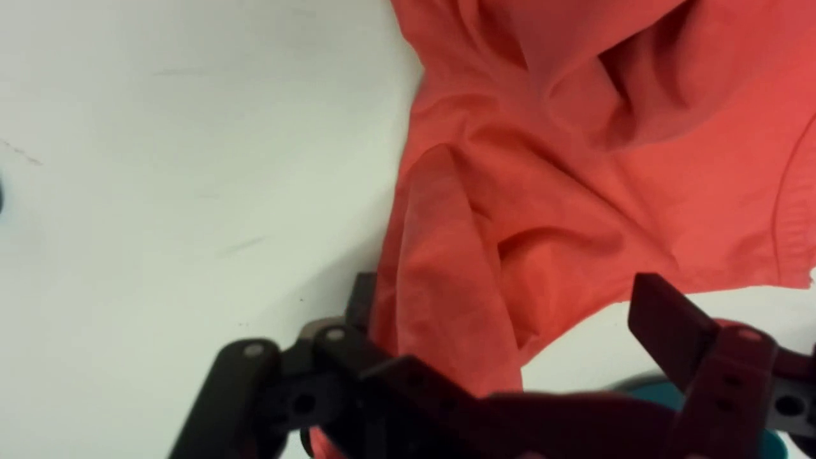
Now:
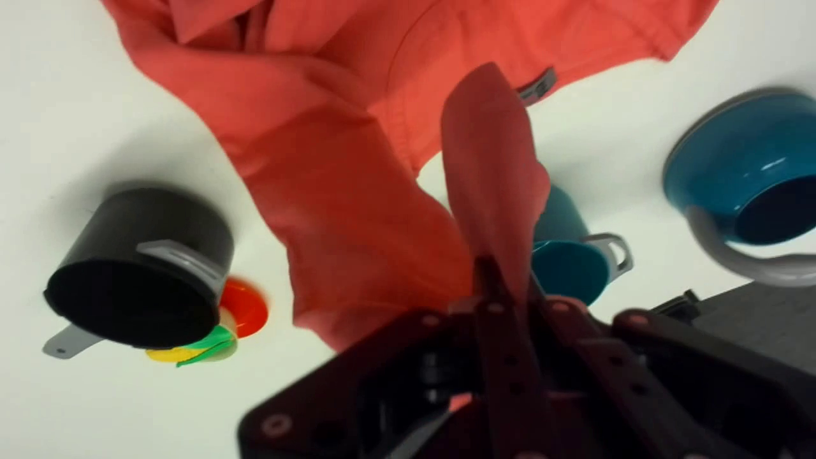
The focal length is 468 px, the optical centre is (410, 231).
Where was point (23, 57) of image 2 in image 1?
[309, 142]
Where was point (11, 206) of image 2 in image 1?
[262, 307]
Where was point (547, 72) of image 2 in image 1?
out of view
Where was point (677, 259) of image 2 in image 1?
out of view
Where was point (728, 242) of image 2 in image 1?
out of view
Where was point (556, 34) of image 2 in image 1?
out of view
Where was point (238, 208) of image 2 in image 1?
hidden
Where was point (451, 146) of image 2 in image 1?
moved
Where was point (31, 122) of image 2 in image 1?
[301, 216]
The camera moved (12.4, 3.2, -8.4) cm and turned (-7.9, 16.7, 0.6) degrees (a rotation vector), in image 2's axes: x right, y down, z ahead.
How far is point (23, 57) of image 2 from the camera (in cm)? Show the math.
In image 1: (309, 142)
Lens distortion: small
Corrected for the turn = (309, 142) rotated by (7.9, -16.7, -0.6) degrees = (142, 59)
Parallax in x = 142 - 23 = 119 px
Pixels from centre = 142 - 410 = -268 px
Depth = (focal length · move right - pixels from centre · move ahead) / parallax = (468 · 12.4 - (-268) · (-8.4)) / 119 = (5803.2 - 2251.2) / 119 = 3552 / 119 = 29.8 cm
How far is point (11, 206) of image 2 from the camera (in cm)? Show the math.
In image 1: (262, 307)
Lens distortion: small
Corrected for the turn = (262, 307) rotated by (7.9, -16.7, -0.6) degrees = (95, 250)
Parallax in x = 95 - 11 = 84 px
Pixels from centre = 95 - 410 = -315 px
Depth = (focal length · move right - pixels from centre · move ahead) / parallax = (468 · 12.4 - (-315) · (-8.4)) / 84 = (5803.2 - 2646) / 84 = 3157.2 / 84 = 37.6 cm
